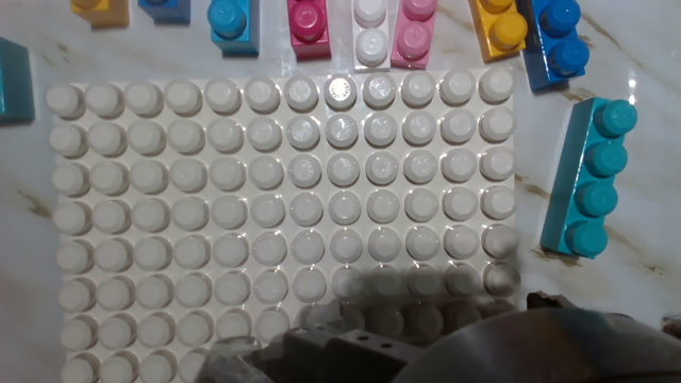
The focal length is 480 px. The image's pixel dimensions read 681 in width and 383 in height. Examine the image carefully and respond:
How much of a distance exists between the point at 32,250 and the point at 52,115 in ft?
0.396

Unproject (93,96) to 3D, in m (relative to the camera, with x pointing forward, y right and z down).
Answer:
(0.387, -0.203, -0.079)

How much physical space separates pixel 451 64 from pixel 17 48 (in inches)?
14.62

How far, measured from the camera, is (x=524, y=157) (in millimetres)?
426

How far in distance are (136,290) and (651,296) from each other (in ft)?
1.455

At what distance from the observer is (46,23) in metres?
0.423

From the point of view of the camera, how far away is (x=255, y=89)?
38.7 centimetres

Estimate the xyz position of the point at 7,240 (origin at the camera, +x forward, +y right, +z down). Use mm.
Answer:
(428, -301, 41)

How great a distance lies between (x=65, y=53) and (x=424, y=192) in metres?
0.335

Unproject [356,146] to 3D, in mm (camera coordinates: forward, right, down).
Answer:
(401, 8, -40)

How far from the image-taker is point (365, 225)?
0.401m

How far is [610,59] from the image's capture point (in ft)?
1.387

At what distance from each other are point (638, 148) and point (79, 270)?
48.7 centimetres

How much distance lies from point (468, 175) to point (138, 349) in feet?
1.016

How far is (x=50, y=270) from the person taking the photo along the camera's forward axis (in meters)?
0.428

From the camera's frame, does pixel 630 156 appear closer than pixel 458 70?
No

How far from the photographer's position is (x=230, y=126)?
39.0cm

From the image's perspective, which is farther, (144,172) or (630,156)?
(630,156)

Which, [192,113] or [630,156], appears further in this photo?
[630,156]

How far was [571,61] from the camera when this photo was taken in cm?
36.8

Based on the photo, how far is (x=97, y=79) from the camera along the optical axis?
0.425 meters
